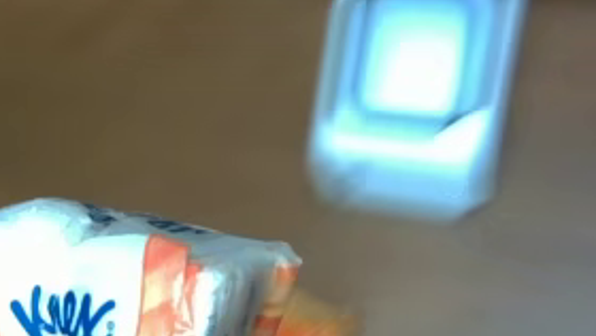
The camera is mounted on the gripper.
<question>Let me know the depth of pixel [116, 175]. Give it in centimeters. Tell me briefly.</question>
<answer>Approximately 51.2 cm.</answer>
<question>Let me know the depth of pixel [294, 9]. Give it in centimeters. Tell me briefly.</question>
<answer>Approximately 52.7 cm.</answer>
<question>Let me know the depth of pixel [416, 135]. Give it in centimeters. Tell me briefly.</question>
<answer>Approximately 39.7 cm.</answer>
<question>Let me know the depth of pixel [390, 45]. Give it in centimeters. Tell me briefly.</question>
<answer>Approximately 40.4 cm.</answer>
<question>Let me know the depth of pixel [216, 7]. Give it in centimeters. Tell me briefly.</question>
<answer>Approximately 54.8 cm.</answer>
